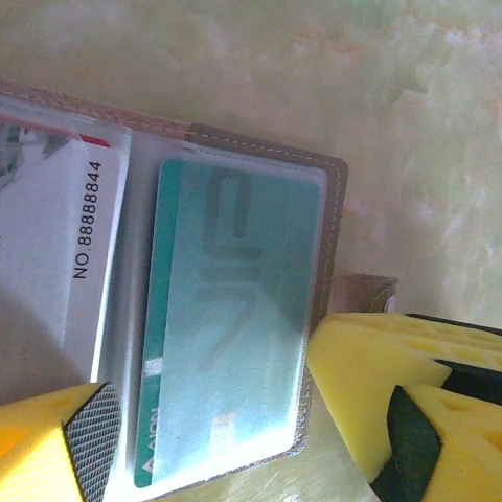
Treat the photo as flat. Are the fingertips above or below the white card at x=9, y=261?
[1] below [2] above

[1] below

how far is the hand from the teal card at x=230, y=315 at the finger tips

25 mm

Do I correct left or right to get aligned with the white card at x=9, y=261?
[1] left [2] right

[1] left

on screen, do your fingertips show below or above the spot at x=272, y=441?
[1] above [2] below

[1] above

